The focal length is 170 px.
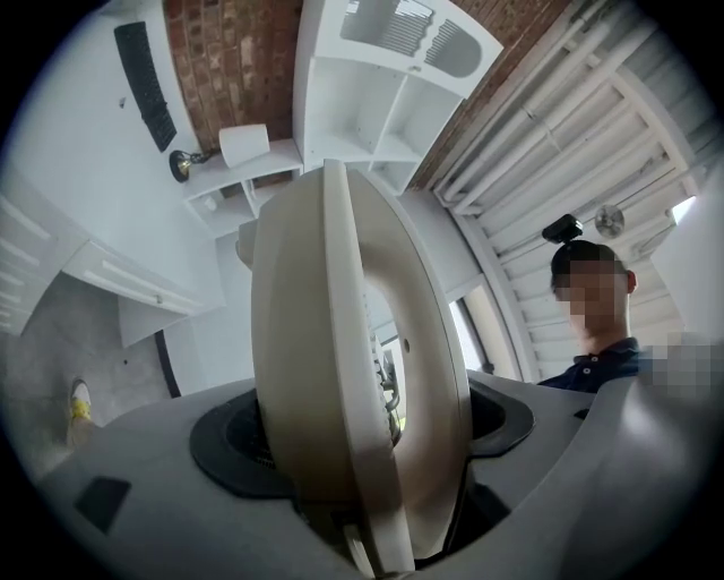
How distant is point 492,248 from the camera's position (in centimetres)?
155.3

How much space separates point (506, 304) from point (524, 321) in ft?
1.172

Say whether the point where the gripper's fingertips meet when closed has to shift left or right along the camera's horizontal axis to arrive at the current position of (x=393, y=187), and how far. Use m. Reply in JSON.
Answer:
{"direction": "right", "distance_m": 0.168}

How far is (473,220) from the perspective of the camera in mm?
1583

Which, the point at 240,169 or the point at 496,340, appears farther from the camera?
the point at 496,340

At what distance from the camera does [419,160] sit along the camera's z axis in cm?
83.0

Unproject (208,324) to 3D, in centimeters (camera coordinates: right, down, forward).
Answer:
(-100.8, 22.8, 84.7)

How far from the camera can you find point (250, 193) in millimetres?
609

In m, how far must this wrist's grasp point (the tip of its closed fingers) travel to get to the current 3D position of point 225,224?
1.033

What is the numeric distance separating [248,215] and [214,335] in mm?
760

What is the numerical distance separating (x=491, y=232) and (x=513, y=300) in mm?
742

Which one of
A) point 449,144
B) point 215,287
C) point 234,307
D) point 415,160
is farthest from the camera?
point 449,144

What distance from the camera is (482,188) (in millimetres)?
1096

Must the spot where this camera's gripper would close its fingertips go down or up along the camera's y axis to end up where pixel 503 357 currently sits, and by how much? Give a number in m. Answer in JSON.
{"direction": "down", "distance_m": 0.680}

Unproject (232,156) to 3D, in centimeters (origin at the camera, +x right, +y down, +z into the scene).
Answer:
(-49.4, -48.2, 43.5)

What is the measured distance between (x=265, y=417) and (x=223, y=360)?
120.4 cm

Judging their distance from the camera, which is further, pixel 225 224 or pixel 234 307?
pixel 234 307

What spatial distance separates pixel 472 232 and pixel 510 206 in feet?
1.497

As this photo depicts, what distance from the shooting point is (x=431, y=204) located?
1634 millimetres

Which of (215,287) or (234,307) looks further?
(234,307)

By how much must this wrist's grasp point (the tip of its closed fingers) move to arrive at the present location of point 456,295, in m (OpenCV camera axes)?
(0.774, 0.003, 1.303)

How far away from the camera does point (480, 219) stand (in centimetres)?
158.2

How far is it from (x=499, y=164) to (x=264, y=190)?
157.2cm

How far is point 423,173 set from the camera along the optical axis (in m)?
1.416

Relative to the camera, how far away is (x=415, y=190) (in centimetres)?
162.5

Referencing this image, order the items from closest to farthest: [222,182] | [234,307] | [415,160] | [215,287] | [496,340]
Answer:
[222,182] < [215,287] < [415,160] < [234,307] < [496,340]

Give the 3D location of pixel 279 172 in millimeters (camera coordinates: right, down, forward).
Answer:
(-513, -679, 827)
